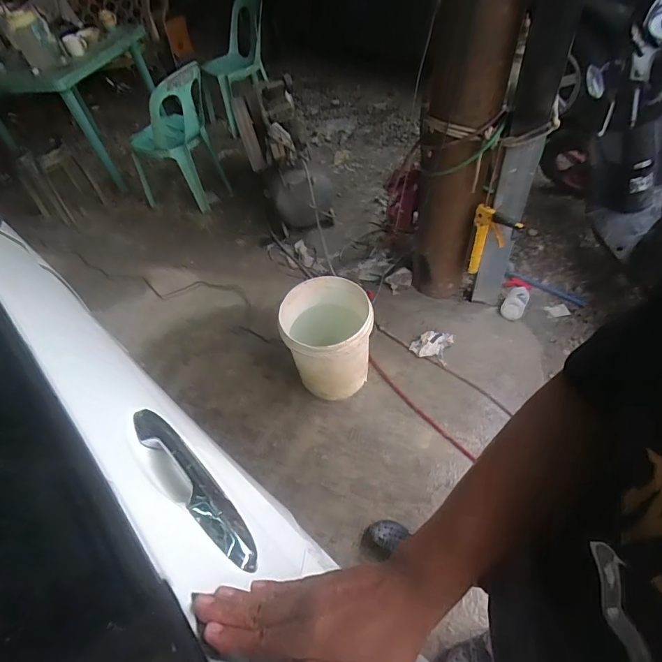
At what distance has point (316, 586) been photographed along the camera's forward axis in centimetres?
32.4

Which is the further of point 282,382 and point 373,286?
point 373,286

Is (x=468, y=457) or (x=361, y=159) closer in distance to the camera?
(x=468, y=457)

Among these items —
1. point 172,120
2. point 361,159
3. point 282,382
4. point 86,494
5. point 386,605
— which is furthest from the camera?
point 361,159

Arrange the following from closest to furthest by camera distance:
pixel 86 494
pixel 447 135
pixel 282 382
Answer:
pixel 86 494 < pixel 447 135 < pixel 282 382

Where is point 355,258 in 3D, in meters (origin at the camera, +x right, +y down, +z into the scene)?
(0.122, -0.370, 2.142)

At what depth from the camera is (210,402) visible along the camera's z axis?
165.4 centimetres

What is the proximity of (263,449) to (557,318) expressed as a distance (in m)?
1.355

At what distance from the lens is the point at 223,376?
1.731 meters

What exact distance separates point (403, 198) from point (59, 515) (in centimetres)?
152.6

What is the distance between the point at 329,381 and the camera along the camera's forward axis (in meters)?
1.499

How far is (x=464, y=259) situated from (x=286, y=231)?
0.963 m

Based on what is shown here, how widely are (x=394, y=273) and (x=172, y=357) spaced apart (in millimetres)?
1044

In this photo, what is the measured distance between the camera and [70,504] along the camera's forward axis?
1.247 ft

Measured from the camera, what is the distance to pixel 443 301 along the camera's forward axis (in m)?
1.875

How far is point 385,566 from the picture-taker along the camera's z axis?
0.328 metres

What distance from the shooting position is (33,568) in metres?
0.299

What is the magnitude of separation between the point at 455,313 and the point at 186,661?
1.686m

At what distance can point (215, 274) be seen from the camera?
2.071 m

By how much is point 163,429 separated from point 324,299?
104.5cm

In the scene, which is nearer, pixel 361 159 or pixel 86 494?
pixel 86 494

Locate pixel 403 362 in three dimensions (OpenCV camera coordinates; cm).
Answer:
(29.2, 12.5, 169.4)

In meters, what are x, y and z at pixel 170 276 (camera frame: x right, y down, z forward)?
(-0.808, -0.275, 2.122)
